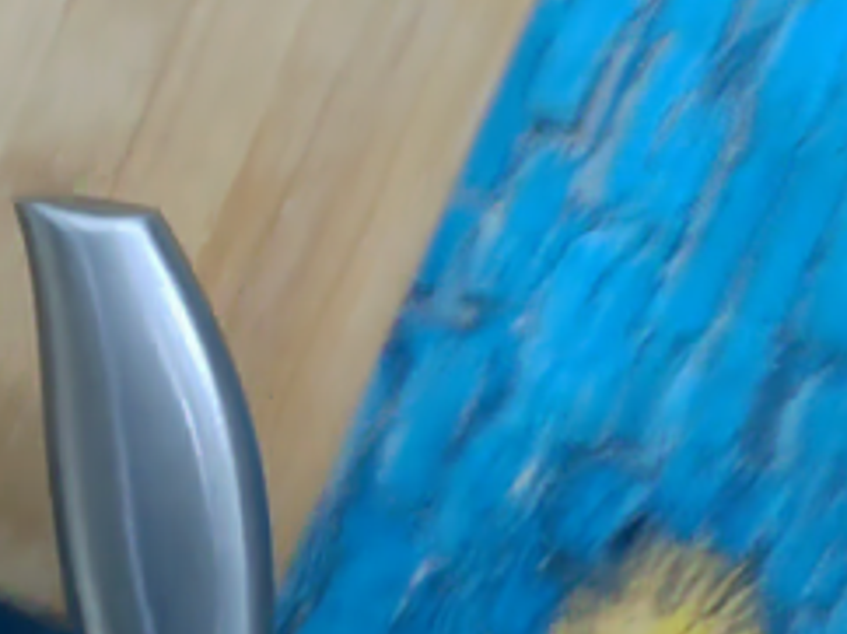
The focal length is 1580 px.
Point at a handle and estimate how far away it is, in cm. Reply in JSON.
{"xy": [148, 415], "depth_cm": 16.5}
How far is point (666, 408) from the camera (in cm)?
30.8
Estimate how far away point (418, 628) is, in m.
0.31
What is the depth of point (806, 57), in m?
0.31
